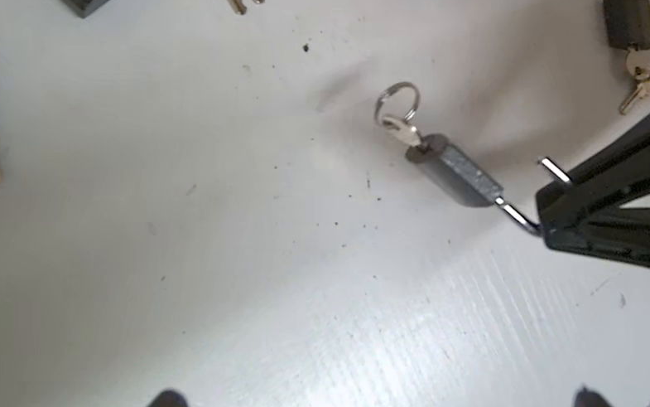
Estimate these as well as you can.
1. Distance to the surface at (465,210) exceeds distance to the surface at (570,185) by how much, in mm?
About 61 mm
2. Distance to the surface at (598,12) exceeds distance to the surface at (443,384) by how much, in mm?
About 62 mm
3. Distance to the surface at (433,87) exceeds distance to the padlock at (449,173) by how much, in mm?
About 46 mm
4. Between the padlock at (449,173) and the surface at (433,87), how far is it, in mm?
About 61 mm
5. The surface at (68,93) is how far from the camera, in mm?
About 195 mm
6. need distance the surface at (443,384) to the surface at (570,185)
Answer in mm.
About 97 mm
